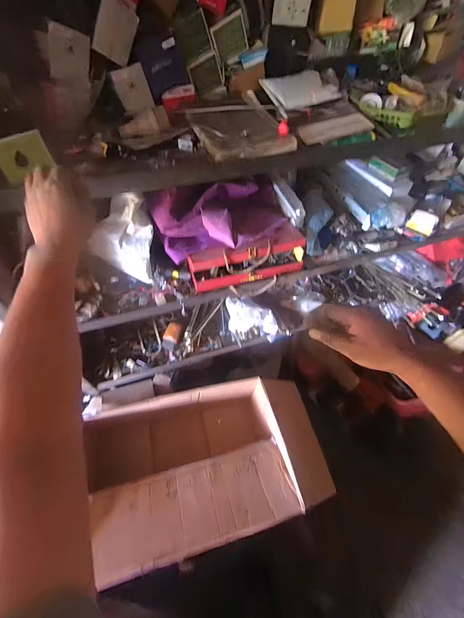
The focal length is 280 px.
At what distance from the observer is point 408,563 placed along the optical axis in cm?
132.3

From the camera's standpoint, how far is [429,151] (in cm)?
127.2

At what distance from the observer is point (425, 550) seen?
130.2cm

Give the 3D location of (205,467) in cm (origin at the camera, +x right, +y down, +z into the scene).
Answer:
(-8.6, 51.5, 90.1)

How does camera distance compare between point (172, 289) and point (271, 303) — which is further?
point (271, 303)

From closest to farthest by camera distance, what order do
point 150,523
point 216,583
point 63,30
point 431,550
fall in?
point 63,30 < point 150,523 < point 216,583 < point 431,550

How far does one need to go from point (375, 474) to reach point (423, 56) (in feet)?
5.670

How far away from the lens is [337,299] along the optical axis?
136.7 cm

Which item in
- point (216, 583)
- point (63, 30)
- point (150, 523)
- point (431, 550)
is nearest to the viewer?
point (63, 30)

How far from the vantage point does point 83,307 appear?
0.790m

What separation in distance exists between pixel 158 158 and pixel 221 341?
77.9 cm

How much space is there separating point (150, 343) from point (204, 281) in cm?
42.7

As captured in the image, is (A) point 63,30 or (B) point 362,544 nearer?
(A) point 63,30

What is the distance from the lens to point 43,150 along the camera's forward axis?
524 millimetres

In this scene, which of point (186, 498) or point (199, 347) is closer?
point (186, 498)

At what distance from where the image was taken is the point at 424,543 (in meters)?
1.309

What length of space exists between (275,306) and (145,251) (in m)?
0.696

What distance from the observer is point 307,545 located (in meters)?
1.060

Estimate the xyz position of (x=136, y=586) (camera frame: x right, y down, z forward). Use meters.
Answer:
(-0.324, 0.942, 0.941)

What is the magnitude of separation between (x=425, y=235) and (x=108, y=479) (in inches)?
58.97

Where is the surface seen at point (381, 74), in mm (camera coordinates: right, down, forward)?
(415, -654, 772)

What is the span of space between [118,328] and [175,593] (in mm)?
959

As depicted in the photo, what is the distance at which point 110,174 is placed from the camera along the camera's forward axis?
1.817 feet
